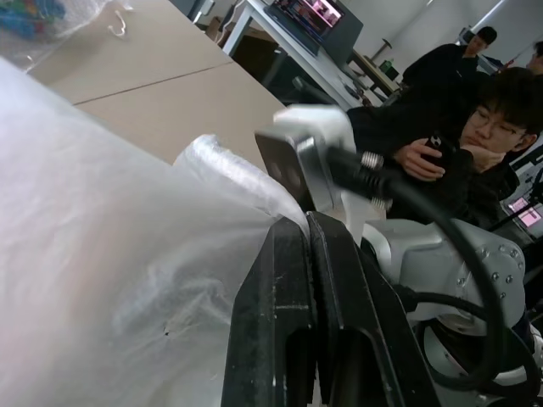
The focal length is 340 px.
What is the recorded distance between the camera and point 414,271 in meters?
0.186

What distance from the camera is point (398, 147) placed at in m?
0.915

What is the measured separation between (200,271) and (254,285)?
0.032m

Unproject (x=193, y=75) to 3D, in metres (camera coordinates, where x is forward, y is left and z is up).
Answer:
(0.446, 0.103, 0.174)

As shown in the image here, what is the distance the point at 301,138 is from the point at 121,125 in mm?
234

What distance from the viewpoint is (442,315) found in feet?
0.673

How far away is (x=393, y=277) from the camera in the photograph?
181mm

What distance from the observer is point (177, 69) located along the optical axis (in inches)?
16.91

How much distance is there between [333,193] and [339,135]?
2.4 centimetres

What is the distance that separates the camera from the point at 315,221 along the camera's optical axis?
8.3 cm

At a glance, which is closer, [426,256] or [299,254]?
[299,254]

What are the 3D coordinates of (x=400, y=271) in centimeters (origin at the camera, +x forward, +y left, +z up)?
(18.1, -7.0, -3.6)

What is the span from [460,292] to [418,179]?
0.718 m

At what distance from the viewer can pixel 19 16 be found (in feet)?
0.913

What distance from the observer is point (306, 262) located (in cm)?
7.0

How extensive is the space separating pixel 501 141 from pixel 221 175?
100.2 cm

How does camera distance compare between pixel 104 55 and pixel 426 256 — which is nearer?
pixel 426 256

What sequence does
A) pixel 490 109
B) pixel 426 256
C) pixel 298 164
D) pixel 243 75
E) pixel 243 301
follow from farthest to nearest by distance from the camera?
pixel 490 109, pixel 243 75, pixel 426 256, pixel 298 164, pixel 243 301

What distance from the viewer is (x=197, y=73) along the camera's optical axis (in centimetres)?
46.0

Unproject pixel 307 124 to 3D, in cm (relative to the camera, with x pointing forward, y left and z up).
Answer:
(12.4, -1.3, 3.0)

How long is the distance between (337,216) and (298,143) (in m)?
0.044

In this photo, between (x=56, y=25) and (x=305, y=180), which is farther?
(x=56, y=25)

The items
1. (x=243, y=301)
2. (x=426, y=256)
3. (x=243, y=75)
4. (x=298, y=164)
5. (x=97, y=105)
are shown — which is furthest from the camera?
(x=243, y=75)
